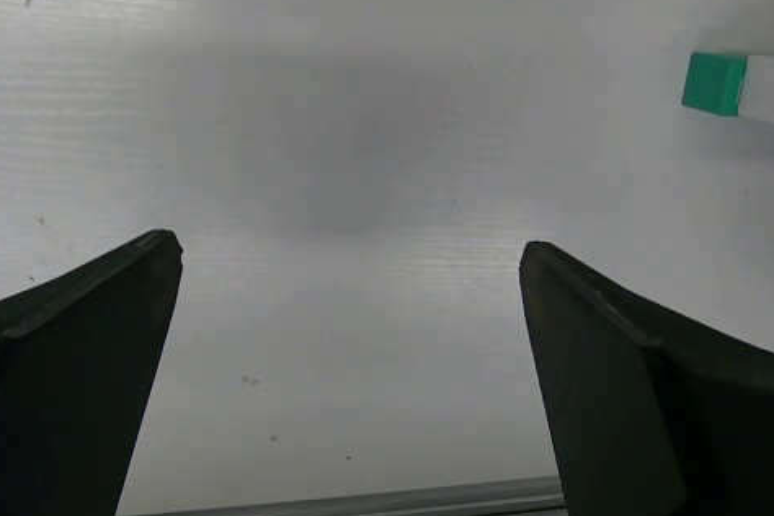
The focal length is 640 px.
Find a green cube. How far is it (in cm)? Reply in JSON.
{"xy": [716, 79], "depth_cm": 32.9}
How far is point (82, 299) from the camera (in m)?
0.101
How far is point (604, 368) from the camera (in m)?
0.096
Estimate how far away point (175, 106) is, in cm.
28.9
